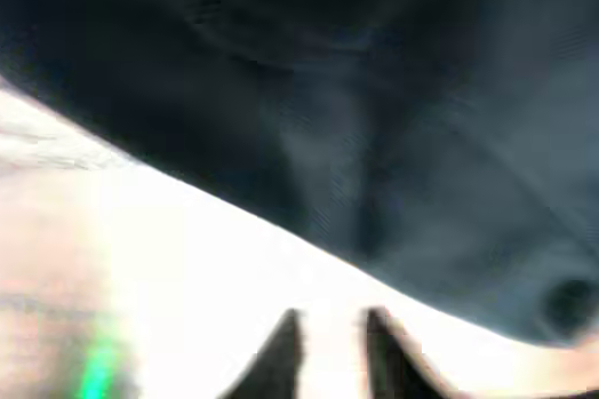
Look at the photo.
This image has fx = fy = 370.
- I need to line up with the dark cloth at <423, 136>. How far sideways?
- Estimate: 2.4cm to the right.
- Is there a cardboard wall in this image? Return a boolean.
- False
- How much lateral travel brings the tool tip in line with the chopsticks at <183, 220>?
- This photo doesn't show any chopsticks.
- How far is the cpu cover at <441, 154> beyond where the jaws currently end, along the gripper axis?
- I don't see the cpu cover anywhere in the frame.
